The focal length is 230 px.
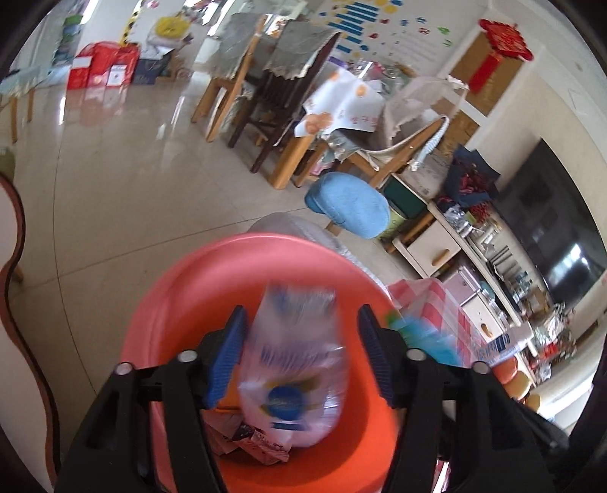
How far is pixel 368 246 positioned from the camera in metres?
1.454

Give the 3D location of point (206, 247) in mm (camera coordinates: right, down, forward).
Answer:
(-68, -2, 152)

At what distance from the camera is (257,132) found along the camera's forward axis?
1.606 metres

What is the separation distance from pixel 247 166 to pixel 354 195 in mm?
982

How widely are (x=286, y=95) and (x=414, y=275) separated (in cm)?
137.5

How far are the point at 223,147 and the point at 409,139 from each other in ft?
3.761

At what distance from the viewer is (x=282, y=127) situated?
113.6cm

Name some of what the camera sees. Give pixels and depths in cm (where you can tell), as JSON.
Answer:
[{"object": "orange bin", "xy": [243, 266], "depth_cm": 18.5}, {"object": "blurred clear bottle", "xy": [294, 364]}]

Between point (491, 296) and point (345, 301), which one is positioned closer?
point (345, 301)

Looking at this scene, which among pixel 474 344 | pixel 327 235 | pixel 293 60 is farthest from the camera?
pixel 293 60

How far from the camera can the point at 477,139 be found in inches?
46.01

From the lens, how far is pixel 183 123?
1376 mm

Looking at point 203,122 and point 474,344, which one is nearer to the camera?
point 474,344

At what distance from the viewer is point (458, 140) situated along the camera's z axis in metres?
1.256

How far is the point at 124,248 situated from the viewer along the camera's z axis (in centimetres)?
60.3

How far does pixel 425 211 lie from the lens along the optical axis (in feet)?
4.401

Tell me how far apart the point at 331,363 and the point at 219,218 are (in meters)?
0.958

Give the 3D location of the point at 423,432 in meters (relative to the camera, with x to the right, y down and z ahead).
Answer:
(0.031, 0.049, 0.042)
